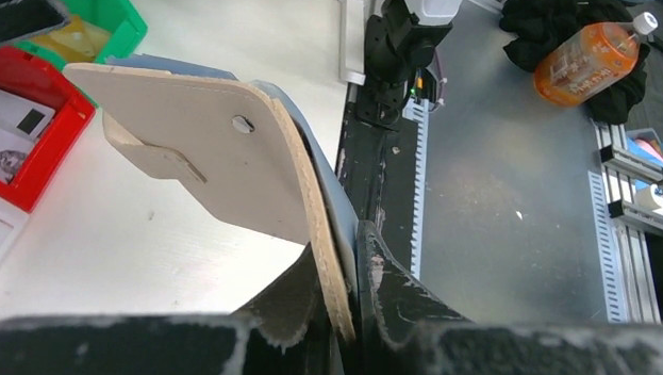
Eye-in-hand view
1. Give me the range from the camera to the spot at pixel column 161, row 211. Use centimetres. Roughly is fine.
The camera is 49 cm from the spot at pixel column 161, row 211.
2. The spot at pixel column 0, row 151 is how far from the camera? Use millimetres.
Approximately 429 mm.
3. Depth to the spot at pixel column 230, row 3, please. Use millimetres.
The camera is 619 mm from the spot at pixel column 230, row 3.
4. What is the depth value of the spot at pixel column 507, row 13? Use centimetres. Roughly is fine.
I'd say 85 cm.
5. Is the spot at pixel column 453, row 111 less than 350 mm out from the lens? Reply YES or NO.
NO.
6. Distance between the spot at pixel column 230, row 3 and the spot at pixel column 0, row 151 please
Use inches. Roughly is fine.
Roughly 13 in in a straight line.
